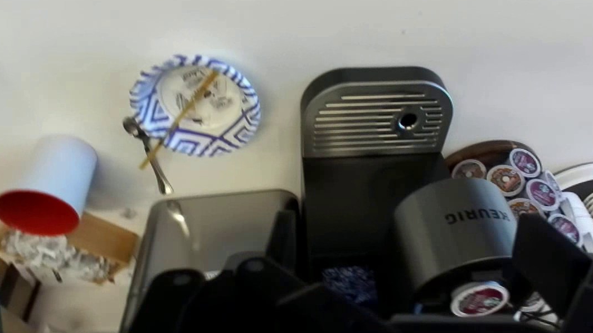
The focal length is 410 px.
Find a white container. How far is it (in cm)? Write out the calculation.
Location: (38, 206)
Edges: (28, 233), (65, 135)
Apparent size = √((65 − 28)² + (233 − 135)²) = 105 px
Real size ≈ 13.2 cm
Distance = focal length × real size / apparent size = 410 × 13.2 / 105 = 51.5 cm
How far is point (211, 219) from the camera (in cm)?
62.2
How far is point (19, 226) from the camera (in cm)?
50.1
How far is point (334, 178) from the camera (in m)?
0.542
